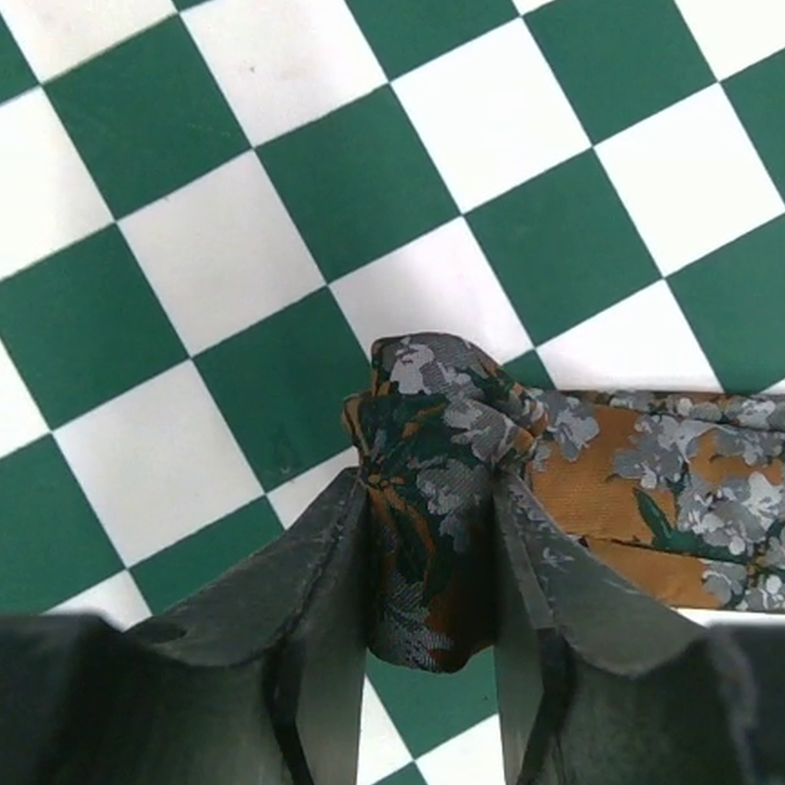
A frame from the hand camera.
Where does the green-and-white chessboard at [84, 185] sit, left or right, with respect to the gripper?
Left.
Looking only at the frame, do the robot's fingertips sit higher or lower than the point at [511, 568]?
Higher.
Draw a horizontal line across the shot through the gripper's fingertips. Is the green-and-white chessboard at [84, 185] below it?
No.
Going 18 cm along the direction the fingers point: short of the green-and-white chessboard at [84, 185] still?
No.
